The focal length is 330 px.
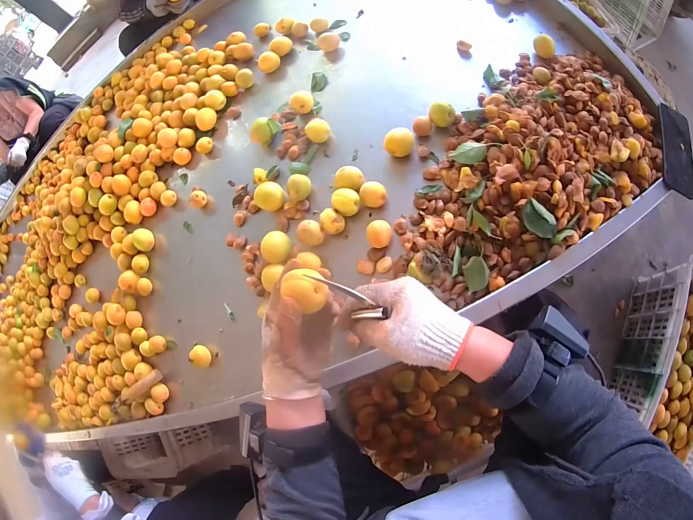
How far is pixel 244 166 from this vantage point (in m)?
0.587

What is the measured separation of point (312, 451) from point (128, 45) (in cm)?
127.5

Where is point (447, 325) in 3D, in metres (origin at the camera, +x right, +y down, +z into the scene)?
(0.092, 0.060, 0.290)

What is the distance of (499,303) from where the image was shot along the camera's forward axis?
37.8 centimetres

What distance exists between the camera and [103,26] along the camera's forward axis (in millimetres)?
2009

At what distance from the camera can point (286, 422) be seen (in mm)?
332

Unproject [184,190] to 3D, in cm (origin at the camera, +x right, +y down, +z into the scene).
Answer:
(-33.0, -13.9, 61.4)

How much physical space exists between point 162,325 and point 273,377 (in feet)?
1.226

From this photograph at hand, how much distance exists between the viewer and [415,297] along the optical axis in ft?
0.998

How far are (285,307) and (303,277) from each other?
0.033 m

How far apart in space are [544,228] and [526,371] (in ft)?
0.628

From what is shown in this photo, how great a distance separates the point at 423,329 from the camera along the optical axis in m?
0.285

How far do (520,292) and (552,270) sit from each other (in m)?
0.058

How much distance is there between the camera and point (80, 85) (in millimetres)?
1648

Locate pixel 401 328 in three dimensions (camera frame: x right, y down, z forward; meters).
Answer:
(0.049, 0.061, 0.289)

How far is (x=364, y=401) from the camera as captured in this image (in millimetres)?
615

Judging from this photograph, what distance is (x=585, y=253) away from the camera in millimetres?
375
